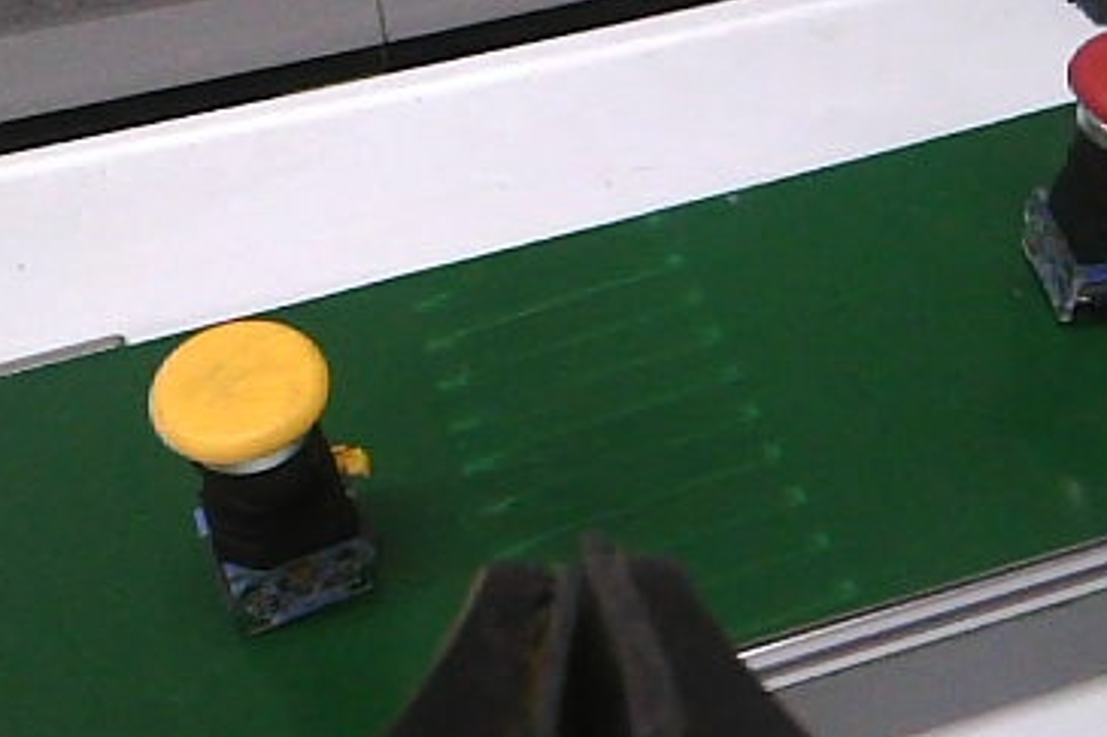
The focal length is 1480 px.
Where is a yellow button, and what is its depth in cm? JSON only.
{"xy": [241, 392], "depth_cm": 31.3}
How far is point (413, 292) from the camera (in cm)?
43.2
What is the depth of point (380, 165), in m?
0.571
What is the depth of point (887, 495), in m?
0.376
